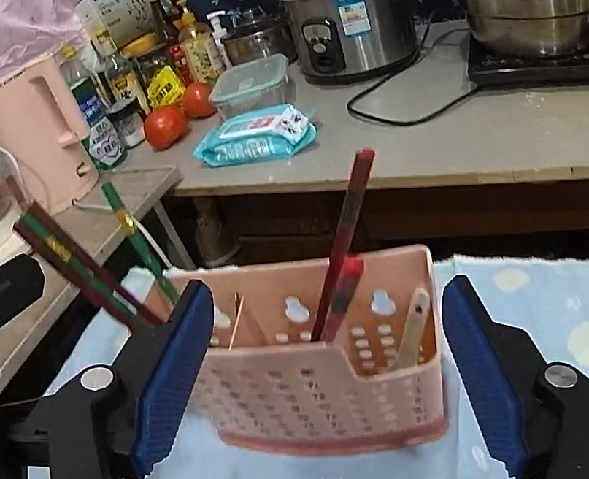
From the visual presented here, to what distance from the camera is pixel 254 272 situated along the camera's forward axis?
0.967ft

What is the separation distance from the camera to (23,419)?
0.242ft

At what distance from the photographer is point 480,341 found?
9.2cm

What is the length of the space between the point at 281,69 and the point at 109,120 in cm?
36.3

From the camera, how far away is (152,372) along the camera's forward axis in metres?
0.086

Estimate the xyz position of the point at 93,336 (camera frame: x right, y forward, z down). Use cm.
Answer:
(-23.8, 49.3, 12.1)

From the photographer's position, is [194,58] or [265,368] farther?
[194,58]

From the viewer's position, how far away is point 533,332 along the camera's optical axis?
0.342 meters

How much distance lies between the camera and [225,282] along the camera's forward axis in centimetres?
30.5

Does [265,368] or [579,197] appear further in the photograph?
[579,197]

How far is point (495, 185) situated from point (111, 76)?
2.762 feet

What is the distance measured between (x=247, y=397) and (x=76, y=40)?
1028 mm

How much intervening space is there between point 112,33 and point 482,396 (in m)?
1.175

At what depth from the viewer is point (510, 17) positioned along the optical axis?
55.4cm

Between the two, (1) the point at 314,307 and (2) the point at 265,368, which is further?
(1) the point at 314,307

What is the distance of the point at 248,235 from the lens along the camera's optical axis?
34.84 inches

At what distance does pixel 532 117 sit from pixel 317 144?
0.319 meters

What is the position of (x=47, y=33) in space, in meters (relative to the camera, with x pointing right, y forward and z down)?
(-0.585, 0.852, -0.449)

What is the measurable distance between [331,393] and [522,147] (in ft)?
1.350

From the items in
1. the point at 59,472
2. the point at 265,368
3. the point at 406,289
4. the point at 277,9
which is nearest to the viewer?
the point at 59,472

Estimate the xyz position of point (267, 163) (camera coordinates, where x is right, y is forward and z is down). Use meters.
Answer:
(-0.041, 0.667, -0.112)

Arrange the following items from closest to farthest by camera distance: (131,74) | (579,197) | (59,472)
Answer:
(59,472) < (579,197) < (131,74)

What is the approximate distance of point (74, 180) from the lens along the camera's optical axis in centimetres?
71.0
